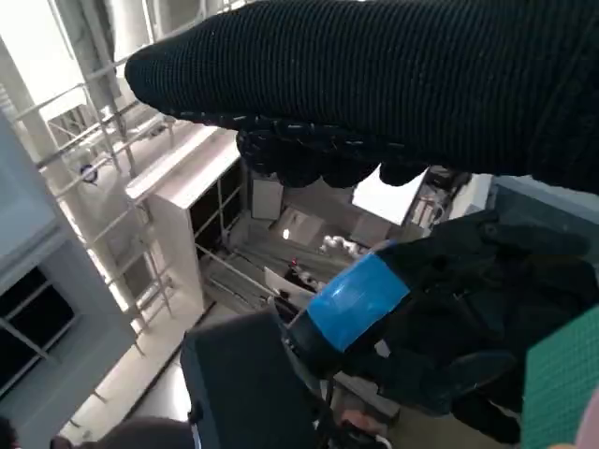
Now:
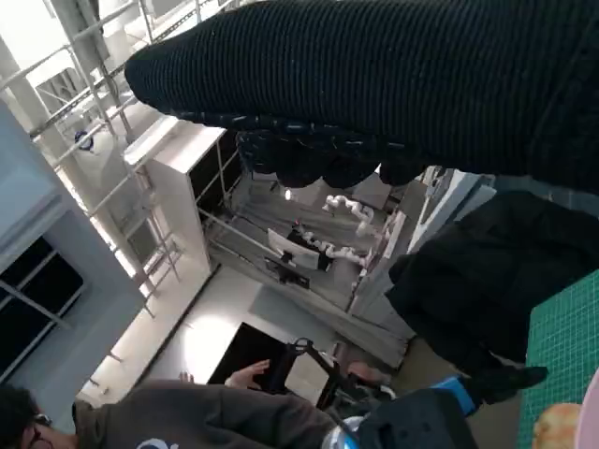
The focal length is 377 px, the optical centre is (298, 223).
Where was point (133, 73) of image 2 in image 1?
on the gripper
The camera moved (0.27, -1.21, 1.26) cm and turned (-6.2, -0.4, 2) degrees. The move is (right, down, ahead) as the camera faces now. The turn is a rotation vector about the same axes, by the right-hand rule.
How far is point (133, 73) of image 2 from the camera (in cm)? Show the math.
Match in image 1: it moves with the camera, so can't triangulate
Depth by eye ≈ 8.2 cm
